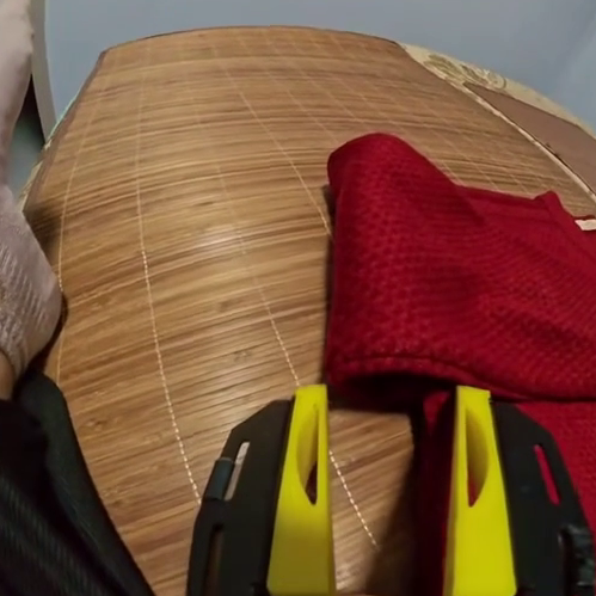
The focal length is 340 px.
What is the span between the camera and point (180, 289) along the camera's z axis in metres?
0.226

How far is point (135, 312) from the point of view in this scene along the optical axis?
214mm

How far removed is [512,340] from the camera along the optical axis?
0.603 ft

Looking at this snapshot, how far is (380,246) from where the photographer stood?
19.9 cm

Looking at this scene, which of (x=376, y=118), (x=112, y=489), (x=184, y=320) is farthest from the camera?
(x=376, y=118)

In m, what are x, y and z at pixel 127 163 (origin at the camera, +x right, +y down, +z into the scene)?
(-0.177, -0.143, 0.323)

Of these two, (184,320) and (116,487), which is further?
(184,320)

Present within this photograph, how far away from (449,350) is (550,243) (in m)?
0.257

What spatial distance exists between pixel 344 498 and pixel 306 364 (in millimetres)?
80

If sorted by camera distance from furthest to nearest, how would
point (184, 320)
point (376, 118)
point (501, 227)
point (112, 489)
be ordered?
point (376, 118) > point (501, 227) > point (184, 320) > point (112, 489)

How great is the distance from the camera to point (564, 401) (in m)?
0.180

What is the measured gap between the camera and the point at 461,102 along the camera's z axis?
0.620 meters

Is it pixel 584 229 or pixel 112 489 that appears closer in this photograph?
pixel 112 489

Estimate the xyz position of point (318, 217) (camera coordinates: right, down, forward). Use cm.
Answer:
(1.5, -6.6, 28.2)

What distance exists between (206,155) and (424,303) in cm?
26.9

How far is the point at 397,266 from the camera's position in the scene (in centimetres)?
19.1

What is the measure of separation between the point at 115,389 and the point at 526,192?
1.629ft

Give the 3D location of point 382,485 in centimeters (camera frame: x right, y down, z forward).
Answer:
(4.2, 9.8, 15.4)

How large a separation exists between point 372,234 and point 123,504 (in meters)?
0.204

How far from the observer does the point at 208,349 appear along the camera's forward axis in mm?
199

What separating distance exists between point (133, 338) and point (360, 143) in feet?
0.693

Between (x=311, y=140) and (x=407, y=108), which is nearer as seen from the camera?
(x=311, y=140)

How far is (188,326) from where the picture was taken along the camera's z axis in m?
0.208
